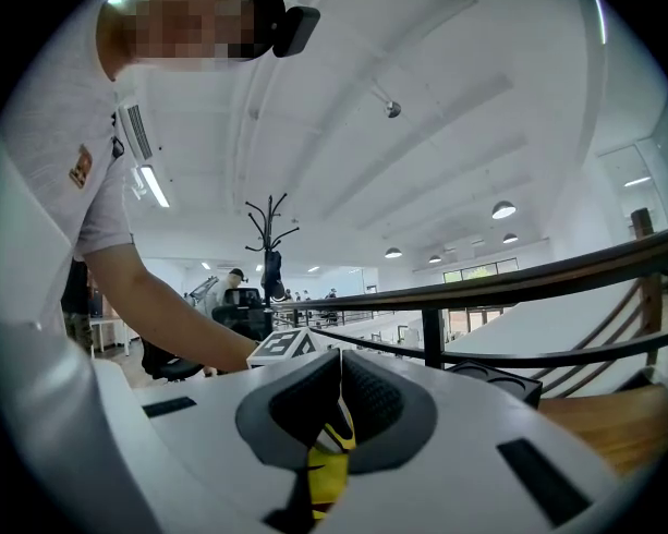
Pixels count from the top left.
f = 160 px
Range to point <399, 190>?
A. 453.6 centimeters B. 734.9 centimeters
A
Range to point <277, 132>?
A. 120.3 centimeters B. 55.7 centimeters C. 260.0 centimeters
C
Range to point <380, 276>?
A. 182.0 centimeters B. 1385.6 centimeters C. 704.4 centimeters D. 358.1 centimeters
C
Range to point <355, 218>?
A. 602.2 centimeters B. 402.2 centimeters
A
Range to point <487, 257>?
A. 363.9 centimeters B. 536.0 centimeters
B
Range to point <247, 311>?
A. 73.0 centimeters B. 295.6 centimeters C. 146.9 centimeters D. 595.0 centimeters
C
